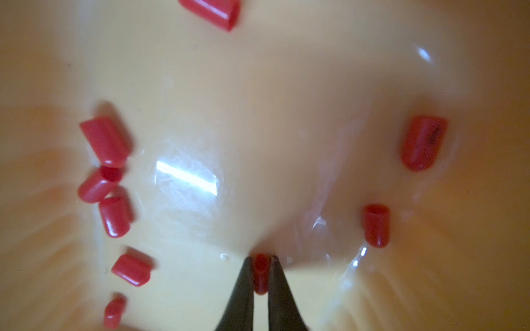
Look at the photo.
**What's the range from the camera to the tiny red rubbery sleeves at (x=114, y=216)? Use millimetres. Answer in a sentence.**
The range from the camera to the tiny red rubbery sleeves at (x=114, y=216) is 82 mm.

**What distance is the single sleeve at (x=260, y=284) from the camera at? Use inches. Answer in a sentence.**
Looking through the camera, the single sleeve at (x=260, y=284) is about 3.5 in away.

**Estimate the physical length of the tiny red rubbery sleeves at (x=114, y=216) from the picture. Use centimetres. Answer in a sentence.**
A ruler laid along the tiny red rubbery sleeves at (x=114, y=216) would read about 1.8 cm.

